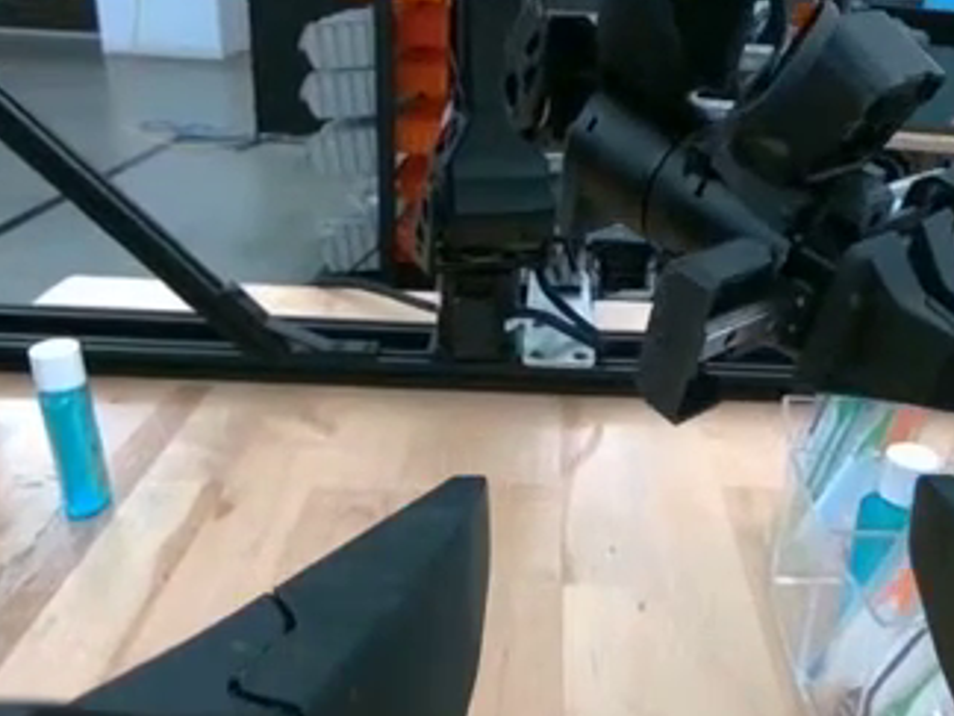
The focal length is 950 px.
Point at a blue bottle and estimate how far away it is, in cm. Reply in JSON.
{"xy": [57, 363], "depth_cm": 46.1}
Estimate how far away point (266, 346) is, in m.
0.635
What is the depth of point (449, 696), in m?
0.087
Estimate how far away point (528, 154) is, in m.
0.595
